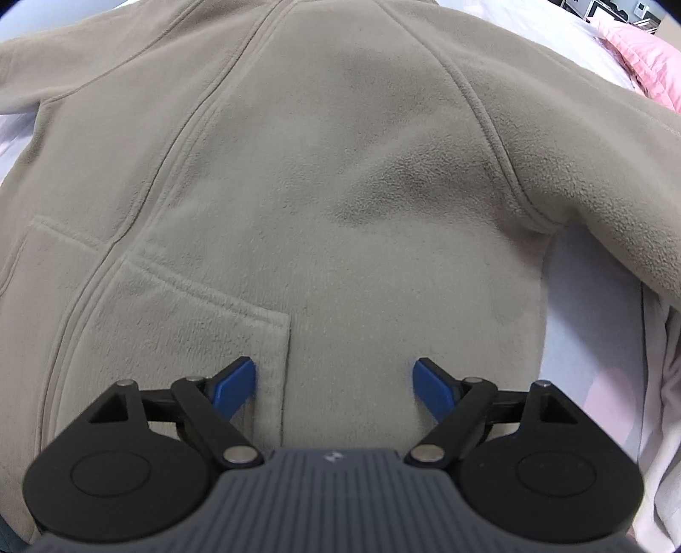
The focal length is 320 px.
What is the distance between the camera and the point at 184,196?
0.585 ft

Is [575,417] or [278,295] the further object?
[278,295]

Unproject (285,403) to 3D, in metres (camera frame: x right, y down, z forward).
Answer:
(-0.024, 0.055, 0.140)

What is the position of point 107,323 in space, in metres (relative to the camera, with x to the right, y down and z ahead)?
(-0.130, 0.021, 0.146)

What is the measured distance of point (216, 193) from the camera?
179mm

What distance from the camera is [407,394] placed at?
5.61 inches

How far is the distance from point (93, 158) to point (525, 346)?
33.9 cm

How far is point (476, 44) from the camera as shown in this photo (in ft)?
0.561

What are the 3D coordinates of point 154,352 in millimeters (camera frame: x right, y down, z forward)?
(-95, 35, 143)

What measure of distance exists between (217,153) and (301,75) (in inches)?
3.24

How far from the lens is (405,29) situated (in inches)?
7.06

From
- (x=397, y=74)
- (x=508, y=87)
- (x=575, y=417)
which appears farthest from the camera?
(x=397, y=74)

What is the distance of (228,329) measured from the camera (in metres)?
0.150

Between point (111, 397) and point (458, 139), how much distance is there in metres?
0.192

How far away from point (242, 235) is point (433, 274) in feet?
0.346

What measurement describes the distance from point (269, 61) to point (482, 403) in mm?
257

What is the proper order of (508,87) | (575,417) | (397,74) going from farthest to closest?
(397,74), (508,87), (575,417)

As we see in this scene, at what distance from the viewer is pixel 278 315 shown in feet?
0.500

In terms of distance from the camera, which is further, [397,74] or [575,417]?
[397,74]

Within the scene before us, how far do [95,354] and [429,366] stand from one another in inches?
6.82

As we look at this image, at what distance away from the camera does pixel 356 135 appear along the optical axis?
179 mm

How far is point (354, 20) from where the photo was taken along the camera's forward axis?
0.192m

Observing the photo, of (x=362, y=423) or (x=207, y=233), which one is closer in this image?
(x=362, y=423)
